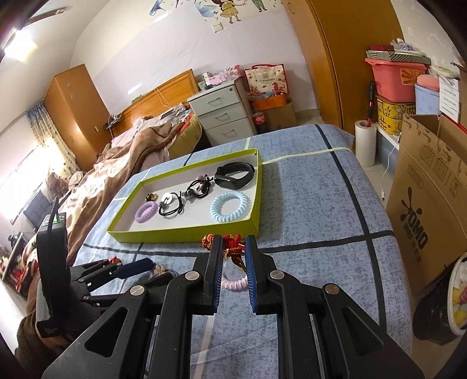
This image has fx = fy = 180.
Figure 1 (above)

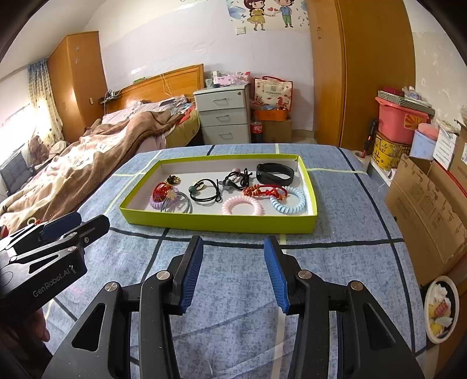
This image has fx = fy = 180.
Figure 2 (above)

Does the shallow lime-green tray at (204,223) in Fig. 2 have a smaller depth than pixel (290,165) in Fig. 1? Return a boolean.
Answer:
True
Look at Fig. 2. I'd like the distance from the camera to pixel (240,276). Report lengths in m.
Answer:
About 0.17 m
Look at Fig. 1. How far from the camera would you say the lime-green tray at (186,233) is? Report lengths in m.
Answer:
About 0.21 m
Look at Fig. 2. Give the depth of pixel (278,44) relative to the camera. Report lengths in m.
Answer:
About 1.18 m
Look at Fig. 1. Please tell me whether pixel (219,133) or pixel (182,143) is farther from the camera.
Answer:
Pixel (219,133)
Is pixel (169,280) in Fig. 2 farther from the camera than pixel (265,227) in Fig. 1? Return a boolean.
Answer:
False
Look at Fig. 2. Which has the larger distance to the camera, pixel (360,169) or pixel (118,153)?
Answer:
Pixel (118,153)
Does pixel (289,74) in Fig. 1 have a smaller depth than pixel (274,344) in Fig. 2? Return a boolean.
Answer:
False
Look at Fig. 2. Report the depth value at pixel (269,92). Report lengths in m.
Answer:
About 1.37 m
